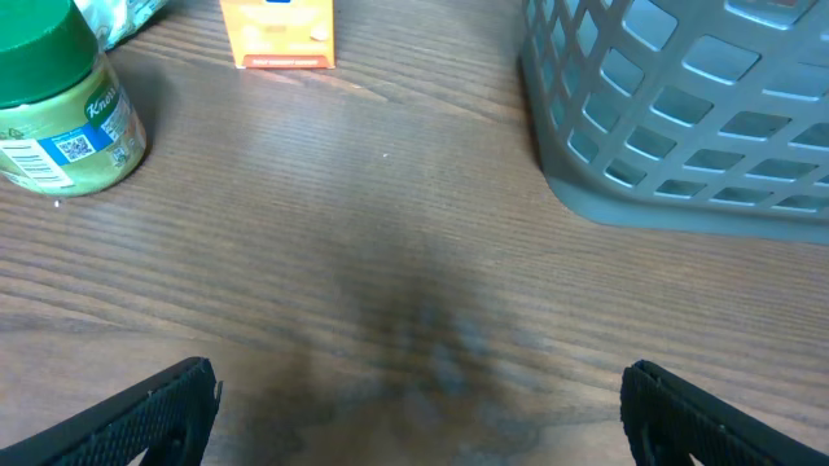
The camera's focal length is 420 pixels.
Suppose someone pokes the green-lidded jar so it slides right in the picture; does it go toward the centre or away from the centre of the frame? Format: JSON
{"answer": "toward the centre"}

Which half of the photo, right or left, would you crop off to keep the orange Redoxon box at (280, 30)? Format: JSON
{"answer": "right"}

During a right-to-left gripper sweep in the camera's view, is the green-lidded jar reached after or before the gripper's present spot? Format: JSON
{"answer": "after"}

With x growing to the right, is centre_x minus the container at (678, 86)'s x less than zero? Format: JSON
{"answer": "yes"}

